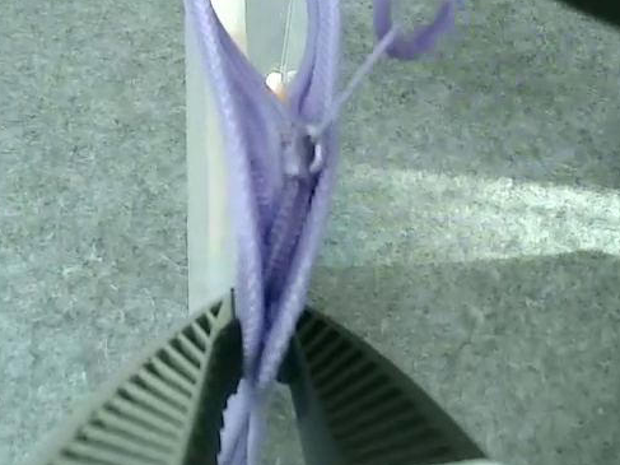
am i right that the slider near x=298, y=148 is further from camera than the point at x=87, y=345 Nope.
